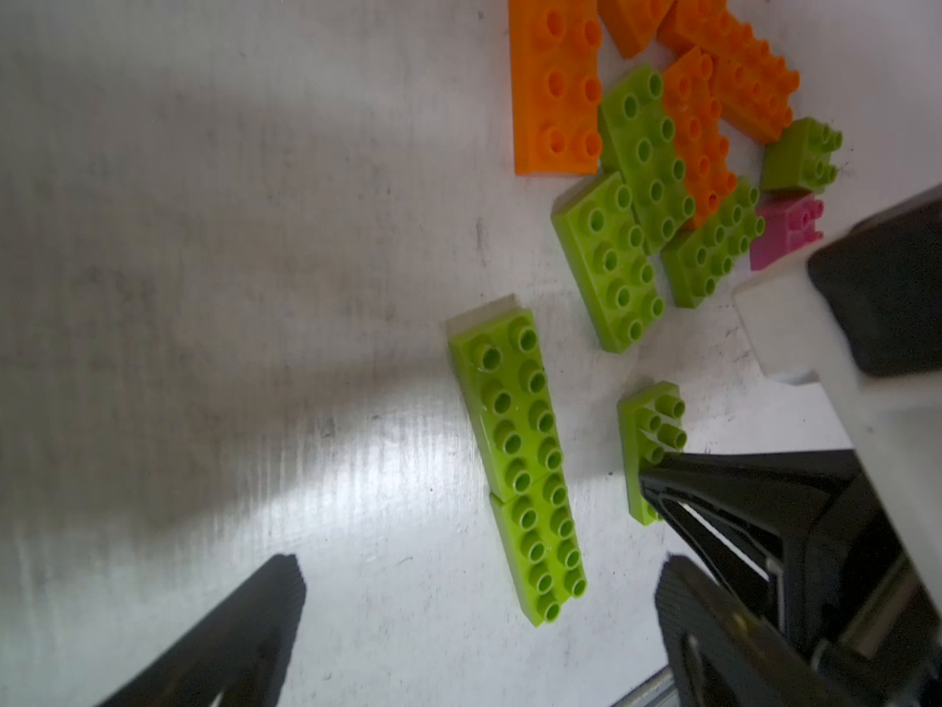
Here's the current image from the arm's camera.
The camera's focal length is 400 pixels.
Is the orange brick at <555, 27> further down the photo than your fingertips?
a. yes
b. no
b
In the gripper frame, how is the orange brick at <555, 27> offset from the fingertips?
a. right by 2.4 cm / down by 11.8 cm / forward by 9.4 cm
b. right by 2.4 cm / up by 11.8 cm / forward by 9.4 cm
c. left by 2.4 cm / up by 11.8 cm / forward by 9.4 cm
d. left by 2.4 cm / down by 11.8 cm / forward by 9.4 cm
b
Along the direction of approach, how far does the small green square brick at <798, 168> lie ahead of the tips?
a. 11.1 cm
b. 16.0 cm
b
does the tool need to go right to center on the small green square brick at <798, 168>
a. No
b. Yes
b
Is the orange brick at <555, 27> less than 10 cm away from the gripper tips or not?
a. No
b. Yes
a
